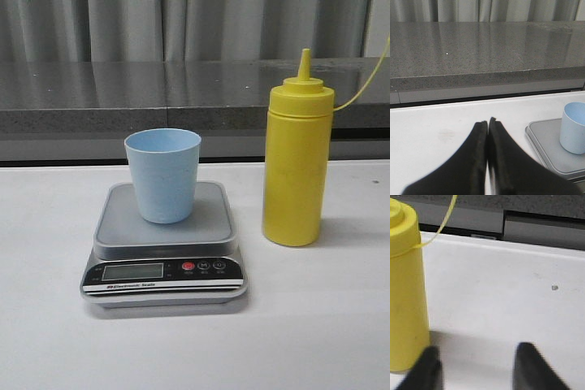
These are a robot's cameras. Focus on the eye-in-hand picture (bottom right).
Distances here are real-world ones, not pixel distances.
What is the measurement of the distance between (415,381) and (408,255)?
22.8 centimetres

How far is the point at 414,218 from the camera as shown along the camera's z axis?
0.311 m

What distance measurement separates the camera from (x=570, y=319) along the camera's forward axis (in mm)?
473

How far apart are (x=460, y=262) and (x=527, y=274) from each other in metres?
0.094

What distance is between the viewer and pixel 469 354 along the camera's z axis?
0.428 meters

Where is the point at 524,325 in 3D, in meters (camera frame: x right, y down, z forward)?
(0.043, 0.038, 0.464)

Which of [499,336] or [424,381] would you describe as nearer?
[424,381]

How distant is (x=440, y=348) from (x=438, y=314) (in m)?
0.053

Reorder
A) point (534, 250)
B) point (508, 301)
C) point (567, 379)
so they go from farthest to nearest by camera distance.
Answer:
point (534, 250)
point (508, 301)
point (567, 379)

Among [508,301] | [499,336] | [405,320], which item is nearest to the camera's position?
[405,320]

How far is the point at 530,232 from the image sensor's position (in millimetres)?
587

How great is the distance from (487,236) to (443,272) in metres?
0.112

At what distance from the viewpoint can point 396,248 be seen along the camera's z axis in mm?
303

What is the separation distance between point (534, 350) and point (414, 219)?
0.226 m

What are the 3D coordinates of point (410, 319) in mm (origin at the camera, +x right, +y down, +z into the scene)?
(-68, 24, 354)

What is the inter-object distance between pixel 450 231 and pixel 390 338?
28.2 centimetres

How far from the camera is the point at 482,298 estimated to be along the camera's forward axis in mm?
496

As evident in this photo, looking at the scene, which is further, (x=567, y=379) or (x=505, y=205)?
(x=505, y=205)

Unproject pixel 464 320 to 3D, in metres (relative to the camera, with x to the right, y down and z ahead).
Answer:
(-0.026, 0.033, 0.466)

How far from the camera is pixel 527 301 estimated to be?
495mm

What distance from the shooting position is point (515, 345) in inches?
17.33

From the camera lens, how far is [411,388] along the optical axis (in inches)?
3.52

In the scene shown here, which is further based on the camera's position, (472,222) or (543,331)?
(472,222)
